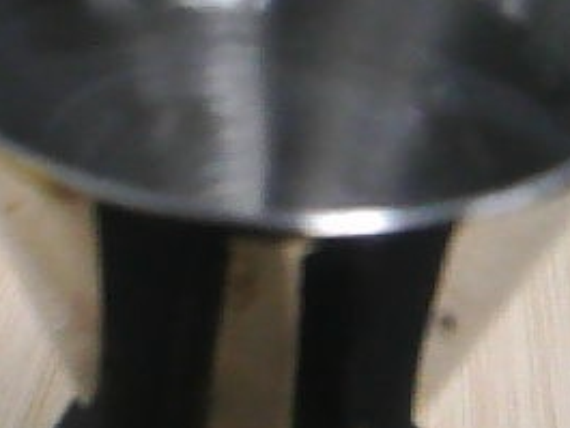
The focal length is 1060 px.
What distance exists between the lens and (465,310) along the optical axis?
0.232 feet

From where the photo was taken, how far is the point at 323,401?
72 millimetres

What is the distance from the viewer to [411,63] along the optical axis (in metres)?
0.106

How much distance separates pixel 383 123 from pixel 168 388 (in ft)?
0.149

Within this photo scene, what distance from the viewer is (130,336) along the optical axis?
69 mm

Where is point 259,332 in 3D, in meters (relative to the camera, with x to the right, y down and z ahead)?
(-0.002, 0.007, 0.065)

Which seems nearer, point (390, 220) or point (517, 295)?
point (390, 220)

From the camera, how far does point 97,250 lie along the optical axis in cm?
6.2

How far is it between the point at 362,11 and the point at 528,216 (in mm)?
47

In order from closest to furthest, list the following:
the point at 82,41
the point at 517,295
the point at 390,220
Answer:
the point at 390,220 → the point at 82,41 → the point at 517,295

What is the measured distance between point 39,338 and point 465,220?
15.2 centimetres

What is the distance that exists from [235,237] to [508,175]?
0.047m

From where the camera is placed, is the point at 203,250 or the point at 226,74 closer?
the point at 203,250

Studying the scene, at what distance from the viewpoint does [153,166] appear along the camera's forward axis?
10.3cm

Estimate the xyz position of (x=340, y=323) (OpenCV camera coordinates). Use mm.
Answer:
(3, 7, 65)

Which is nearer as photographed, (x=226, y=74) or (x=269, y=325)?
(x=269, y=325)

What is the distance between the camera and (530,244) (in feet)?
0.228

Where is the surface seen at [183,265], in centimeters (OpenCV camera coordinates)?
(-0.6, 0.3, 6.1)

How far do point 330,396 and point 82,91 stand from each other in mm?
42

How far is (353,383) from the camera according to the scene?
0.071 m

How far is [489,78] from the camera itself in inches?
4.00

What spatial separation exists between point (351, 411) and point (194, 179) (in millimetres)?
38

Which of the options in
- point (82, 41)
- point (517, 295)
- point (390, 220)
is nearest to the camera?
point (390, 220)
